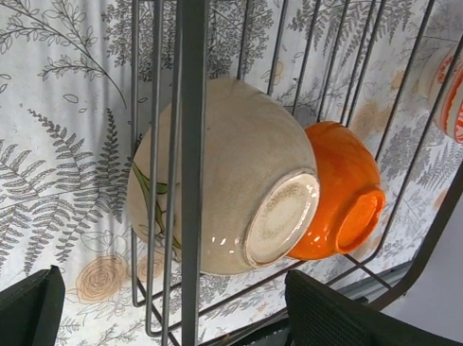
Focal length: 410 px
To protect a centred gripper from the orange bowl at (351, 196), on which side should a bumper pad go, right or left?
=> right
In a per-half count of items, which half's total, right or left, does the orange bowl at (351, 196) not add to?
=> left
